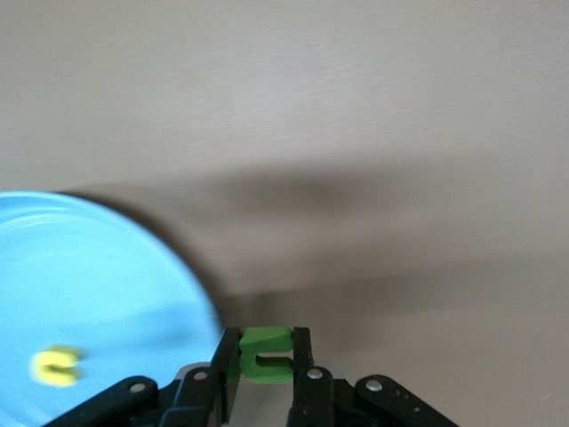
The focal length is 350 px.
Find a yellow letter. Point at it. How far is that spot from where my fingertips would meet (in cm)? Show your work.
Where the fingertips would meet: at (265, 347), depth ≈ 16.4 cm
Yellow letter: at (55, 367), depth ≈ 21.2 cm
Forward = object depth − fingertip depth = 21.2 − 16.4 = 4.8 cm
Right of the fingertips ≈ -13.3 cm
Down from the fingertips ≈ 3.1 cm
Straight-line distance = √(forward² + right² + down²) = √(4.8² + (-13.3)² + 3.1²) = 14.5 cm
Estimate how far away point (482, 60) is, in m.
0.18
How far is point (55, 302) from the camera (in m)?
0.20
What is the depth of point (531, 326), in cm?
21.2
